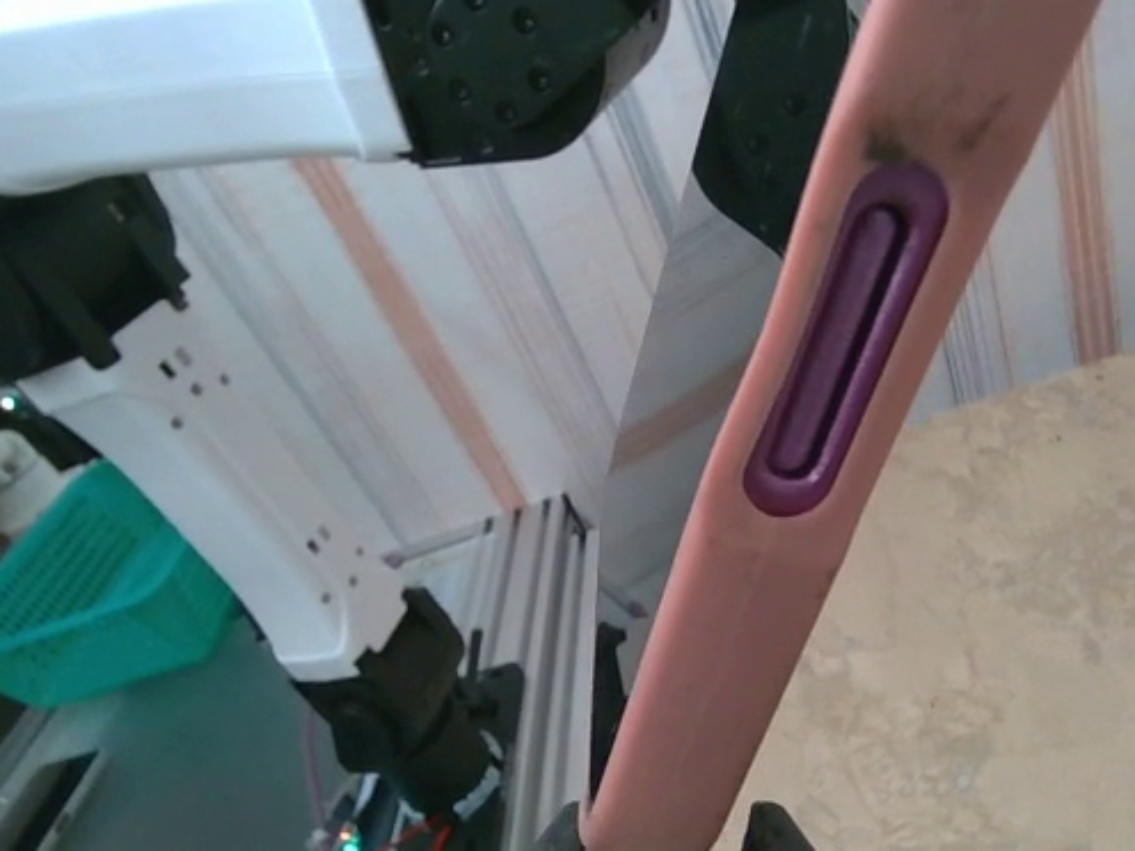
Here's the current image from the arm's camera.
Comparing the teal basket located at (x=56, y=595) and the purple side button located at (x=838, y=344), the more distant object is the teal basket.
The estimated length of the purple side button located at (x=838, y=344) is 2.4 cm.
